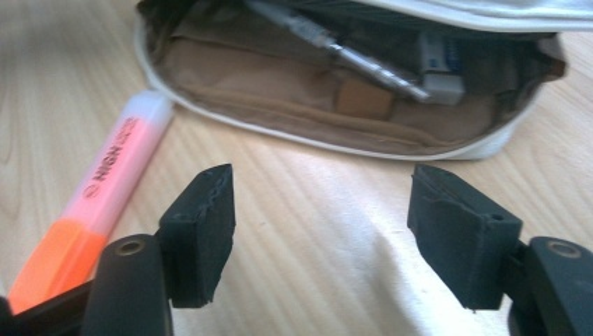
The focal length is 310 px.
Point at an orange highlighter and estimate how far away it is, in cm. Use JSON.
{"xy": [60, 262], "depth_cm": 13.1}
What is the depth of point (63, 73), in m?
0.205
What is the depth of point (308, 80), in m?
0.172
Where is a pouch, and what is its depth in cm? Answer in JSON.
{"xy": [227, 62], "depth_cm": 18.3}
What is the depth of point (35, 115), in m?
0.190
